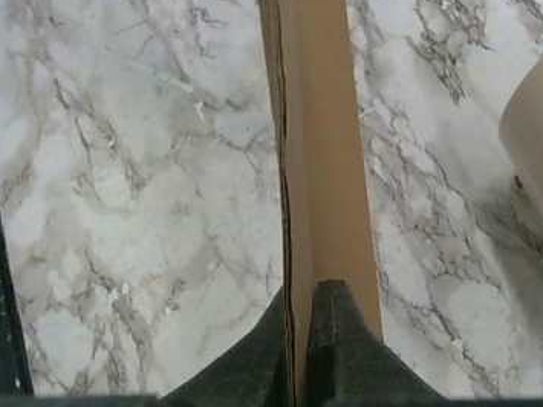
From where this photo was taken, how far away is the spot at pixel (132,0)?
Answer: 539 mm
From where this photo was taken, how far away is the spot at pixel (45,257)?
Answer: 490 mm
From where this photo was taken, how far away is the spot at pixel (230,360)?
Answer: 94 mm
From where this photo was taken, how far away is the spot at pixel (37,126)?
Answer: 521 mm
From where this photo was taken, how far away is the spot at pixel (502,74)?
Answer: 474 mm
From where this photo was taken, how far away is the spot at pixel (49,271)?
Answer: 487 mm
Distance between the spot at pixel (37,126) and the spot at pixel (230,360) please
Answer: 473 mm
